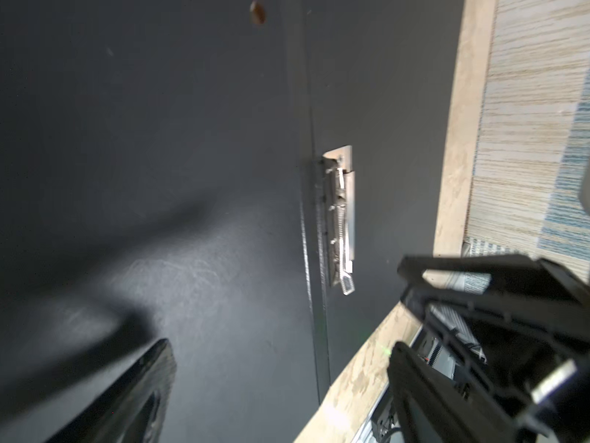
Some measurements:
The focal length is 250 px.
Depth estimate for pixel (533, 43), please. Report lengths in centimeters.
36.9 centimeters
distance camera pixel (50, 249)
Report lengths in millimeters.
77 millimeters
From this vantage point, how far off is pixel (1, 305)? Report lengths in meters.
0.073 meters
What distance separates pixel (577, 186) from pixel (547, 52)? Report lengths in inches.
7.8 inches
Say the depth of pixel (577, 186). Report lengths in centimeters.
40.6 centimeters
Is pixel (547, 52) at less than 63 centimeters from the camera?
yes
